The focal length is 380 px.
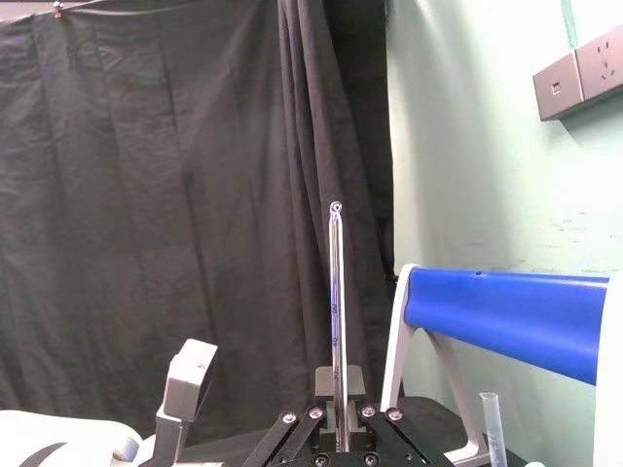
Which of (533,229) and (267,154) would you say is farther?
(267,154)

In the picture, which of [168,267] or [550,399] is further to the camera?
[168,267]

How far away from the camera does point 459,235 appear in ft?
3.342

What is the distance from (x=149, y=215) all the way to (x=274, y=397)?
2.188 ft

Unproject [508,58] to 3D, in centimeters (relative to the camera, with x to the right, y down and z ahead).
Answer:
(39.6, -37.1, 77.8)

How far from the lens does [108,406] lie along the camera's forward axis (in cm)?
115.1

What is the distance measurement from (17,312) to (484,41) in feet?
4.821

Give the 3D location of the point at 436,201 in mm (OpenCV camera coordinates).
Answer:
(350, -110, 1107)

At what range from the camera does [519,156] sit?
784 millimetres

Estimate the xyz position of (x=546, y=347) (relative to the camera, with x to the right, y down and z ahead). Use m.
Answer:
(0.170, 0.080, 0.279)

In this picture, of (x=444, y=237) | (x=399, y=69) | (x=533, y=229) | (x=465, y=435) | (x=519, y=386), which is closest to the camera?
(x=465, y=435)

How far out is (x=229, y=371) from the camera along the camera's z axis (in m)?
1.156

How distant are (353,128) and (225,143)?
43.4cm

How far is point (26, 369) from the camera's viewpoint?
1.147m

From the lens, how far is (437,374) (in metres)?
1.142

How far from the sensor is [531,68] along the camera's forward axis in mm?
726

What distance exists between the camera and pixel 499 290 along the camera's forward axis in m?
0.335

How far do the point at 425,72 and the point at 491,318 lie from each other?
36.31 inches

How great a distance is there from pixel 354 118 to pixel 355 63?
0.172 metres

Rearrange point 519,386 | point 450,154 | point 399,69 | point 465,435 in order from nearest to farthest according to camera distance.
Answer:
point 465,435
point 519,386
point 450,154
point 399,69

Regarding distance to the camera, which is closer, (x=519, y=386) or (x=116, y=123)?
(x=519, y=386)

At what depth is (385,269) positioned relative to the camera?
1157 mm

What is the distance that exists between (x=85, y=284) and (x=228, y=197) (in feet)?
1.670
